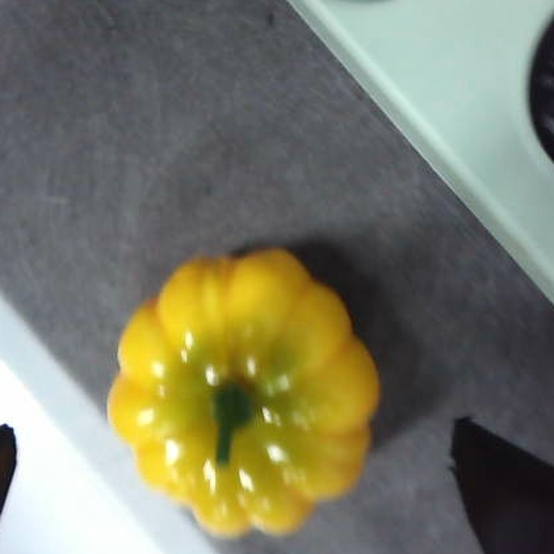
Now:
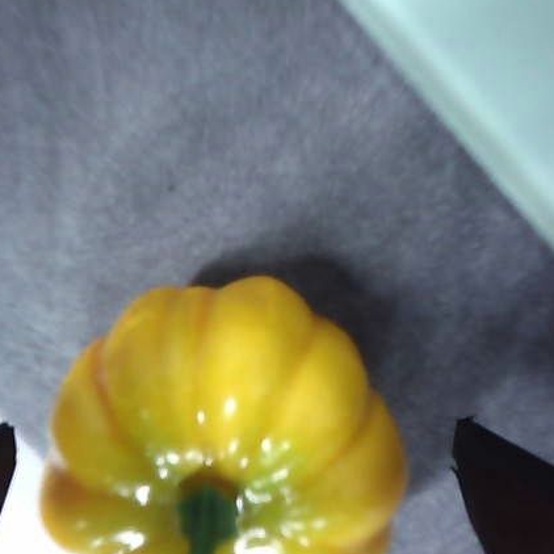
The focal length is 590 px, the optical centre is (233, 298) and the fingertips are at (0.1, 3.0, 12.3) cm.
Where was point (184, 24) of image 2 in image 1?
[220, 71]
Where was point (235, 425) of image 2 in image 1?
[253, 345]
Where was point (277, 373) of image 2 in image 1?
[283, 309]
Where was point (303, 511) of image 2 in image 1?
[300, 404]
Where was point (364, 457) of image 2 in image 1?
[345, 370]
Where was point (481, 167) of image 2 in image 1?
[438, 174]
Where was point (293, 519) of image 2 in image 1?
[293, 409]
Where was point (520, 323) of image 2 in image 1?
[473, 295]
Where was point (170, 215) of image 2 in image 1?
[206, 212]
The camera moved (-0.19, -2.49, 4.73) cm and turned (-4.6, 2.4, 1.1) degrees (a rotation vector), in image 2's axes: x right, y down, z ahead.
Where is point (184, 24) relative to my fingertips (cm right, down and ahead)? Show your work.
Same point in image 1: (220, 71)
Lens distortion: small
Corrected for the turn = (220, 71) rotated by (4.6, -2.4, -1.1) degrees = (189, 15)
Disparity in y = 15 − 24 = -9 px, too small to triangulate
Depth ≈ 14.7 cm
Right of the camera = (x − centre x) × depth ÷ focal length = (184 − 233) × 14.7 ÷ 590 = -1.2 cm
Down from the camera = (y − centre y) × depth ÷ focal length = (24 − 298) × 14.7 ÷ 590 = -6.8 cm
From the fingertips = (right, down, depth) − fingertips = (-1.2, -6.8, 14.7) − (0.1, 3.0, 12.3) = (-1.3, -9.8, 2.4) cm
Between the fingers? no
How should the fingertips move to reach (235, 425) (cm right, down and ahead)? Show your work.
Same point in image 1: (253, 345)
Lens distortion: small
Corrected for the turn = (253, 345) rotated by (4.6, -2.4, -1.1) degrees = (229, 297)
Disparity in y = 297 − 425 = -128 px
Pixels from centre = 297 − 298 = -1 px
Depth = (focal length × move down − pixels from centre × move ahead) ÷ disparity = (590 × (-2.49) − (-1) × 4.73) ÷ (-128) = (-1469.1 − (-4.73)) ÷ (-128) = -1464.37 ÷ (-128) = 11.4 cm
Right of the camera = (x − centre x) × depth ÷ focal length = (235 − 233) × 11.4 ÷ 590 = 0.0 cm
Down from the camera = (y − centre y) × depth ÷ focal length = (425 − 298) × 11.4 ÷ 590 = 2.5 cm
From the fingertips = (right, down, depth) − fingertips = (0.0, 2.5, 11.4) − (0.1, 3.0, 12.3) = (-0.1, -0.5, -0.9) cm
Between the fingers? yes
